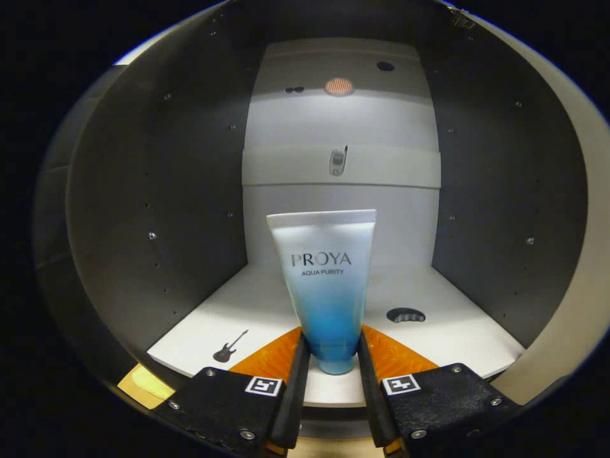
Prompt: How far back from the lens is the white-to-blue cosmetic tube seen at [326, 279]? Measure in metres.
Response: Somewhere near 0.088 m.

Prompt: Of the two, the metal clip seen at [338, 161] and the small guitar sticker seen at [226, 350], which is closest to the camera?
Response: Should be the small guitar sticker.

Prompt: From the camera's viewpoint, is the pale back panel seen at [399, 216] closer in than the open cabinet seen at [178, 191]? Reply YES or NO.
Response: NO.

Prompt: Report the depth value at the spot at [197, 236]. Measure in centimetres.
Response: Its depth is about 23.1 cm.

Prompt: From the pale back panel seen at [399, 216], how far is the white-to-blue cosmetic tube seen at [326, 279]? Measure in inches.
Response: That's roughly 10.4 in.

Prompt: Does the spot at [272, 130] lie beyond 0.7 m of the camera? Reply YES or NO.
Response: NO.

